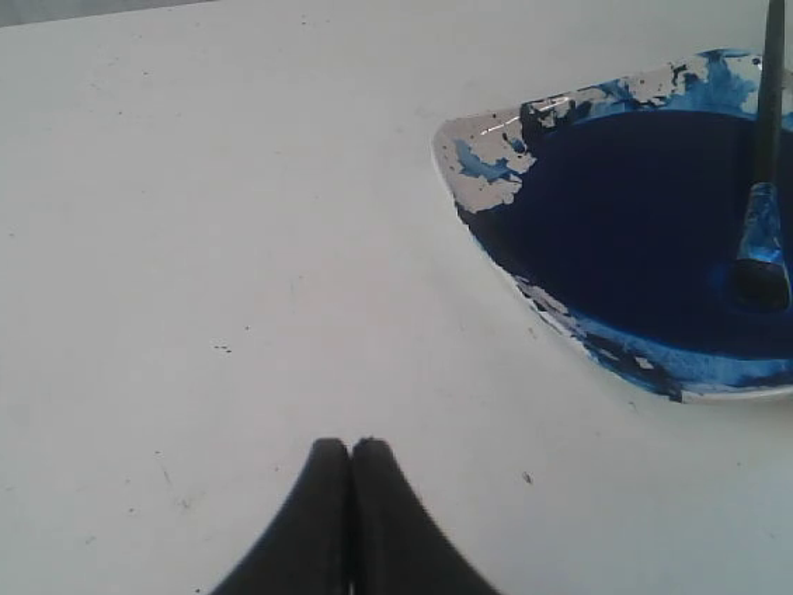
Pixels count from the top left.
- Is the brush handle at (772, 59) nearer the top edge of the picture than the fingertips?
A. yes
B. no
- A. yes
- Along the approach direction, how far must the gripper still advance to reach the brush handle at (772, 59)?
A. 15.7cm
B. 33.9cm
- B. 33.9cm
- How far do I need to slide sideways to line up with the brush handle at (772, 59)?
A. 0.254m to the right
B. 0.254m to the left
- A. 0.254m to the right
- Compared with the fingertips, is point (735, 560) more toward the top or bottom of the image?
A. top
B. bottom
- B. bottom
